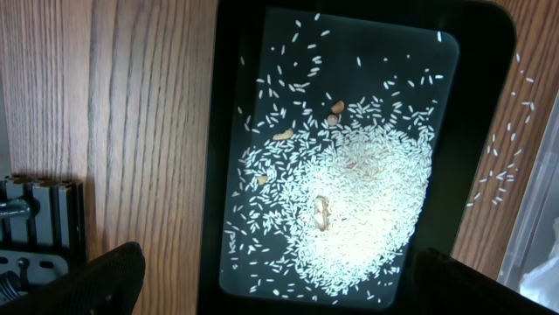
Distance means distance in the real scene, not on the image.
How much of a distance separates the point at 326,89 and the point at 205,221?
151 millimetres

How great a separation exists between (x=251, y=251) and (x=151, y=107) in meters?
0.149

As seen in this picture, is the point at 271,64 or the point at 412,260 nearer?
the point at 271,64

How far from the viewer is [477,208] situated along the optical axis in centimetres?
24.6

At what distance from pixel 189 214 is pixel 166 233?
2.9cm

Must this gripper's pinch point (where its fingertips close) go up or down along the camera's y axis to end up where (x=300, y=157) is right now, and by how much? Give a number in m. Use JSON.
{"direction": "up", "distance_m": 0.035}

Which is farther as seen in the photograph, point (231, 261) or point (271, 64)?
point (231, 261)

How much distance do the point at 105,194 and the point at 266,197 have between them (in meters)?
0.139

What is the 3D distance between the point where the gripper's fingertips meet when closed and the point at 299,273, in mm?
181

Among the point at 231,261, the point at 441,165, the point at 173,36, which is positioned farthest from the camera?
the point at 231,261

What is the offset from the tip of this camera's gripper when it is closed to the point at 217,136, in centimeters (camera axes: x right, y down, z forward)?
(-5.0, -5.1, 13.5)

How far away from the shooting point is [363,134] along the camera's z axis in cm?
23.0

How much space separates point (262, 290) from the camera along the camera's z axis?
265 millimetres

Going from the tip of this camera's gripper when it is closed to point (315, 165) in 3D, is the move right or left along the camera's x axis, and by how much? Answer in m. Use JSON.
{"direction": "right", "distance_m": 0.030}

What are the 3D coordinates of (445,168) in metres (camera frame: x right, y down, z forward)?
(0.139, 0.009, 0.237)

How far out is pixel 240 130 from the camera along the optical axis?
0.229 m

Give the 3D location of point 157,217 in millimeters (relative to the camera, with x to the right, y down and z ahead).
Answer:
(-107, 52, 248)

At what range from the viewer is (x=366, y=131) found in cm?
23.0

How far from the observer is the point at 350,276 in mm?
262

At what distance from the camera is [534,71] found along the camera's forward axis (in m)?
0.219

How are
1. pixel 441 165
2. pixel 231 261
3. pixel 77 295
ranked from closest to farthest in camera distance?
pixel 77 295, pixel 441 165, pixel 231 261

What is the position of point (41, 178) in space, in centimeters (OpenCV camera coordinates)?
(-20.2, 1.7, 23.7)

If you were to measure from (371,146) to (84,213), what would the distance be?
254 millimetres

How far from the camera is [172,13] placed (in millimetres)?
209

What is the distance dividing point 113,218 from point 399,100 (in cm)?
26.2

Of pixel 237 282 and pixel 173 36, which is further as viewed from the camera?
pixel 237 282

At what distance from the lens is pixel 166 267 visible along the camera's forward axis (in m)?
0.260
